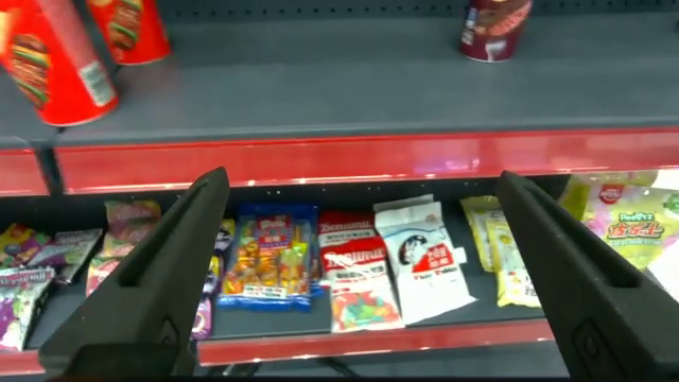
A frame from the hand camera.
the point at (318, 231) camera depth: 73.4 centimeters
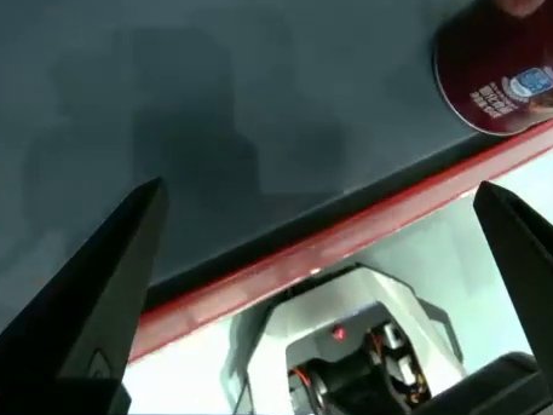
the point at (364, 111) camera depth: 18.3 centimeters
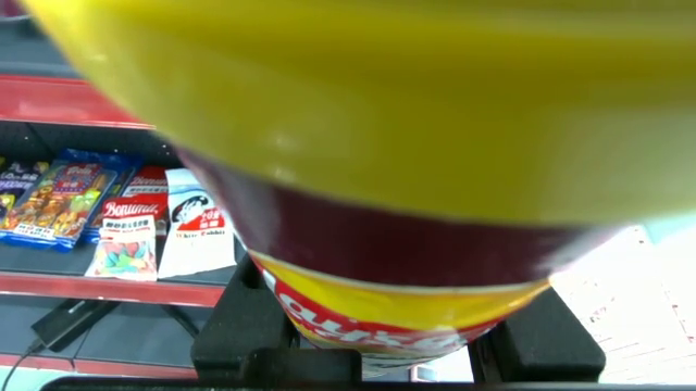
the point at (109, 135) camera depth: 76.5 centimeters
